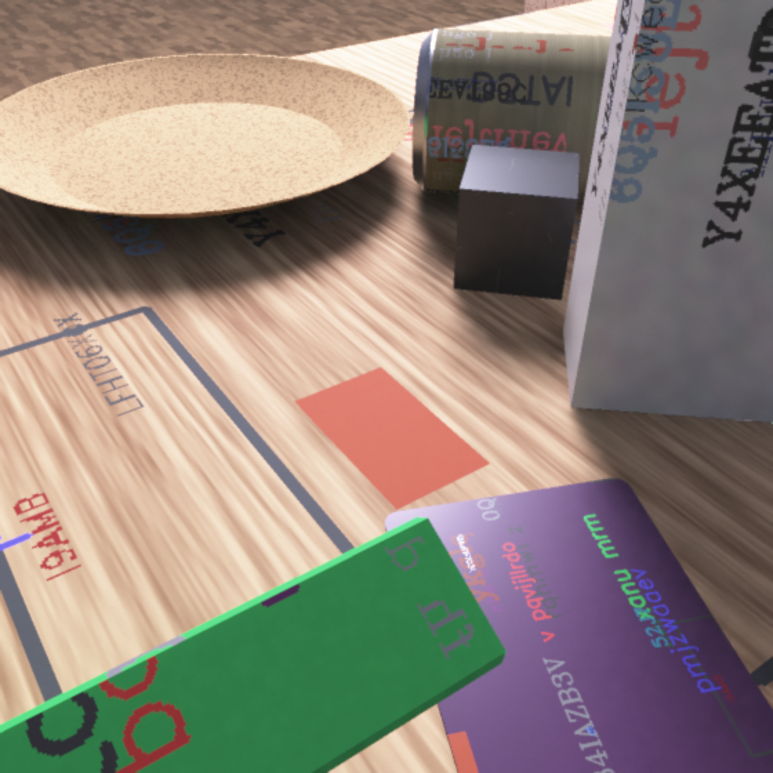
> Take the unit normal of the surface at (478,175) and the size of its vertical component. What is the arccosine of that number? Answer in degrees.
0°
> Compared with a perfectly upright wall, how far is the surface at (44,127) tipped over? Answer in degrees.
63°
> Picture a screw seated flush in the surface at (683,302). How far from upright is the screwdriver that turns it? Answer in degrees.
90°
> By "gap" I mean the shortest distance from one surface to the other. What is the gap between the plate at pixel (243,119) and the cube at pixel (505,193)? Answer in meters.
0.034 m
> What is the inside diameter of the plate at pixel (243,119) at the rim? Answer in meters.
0.155 m
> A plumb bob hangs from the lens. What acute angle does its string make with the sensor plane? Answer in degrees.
38°
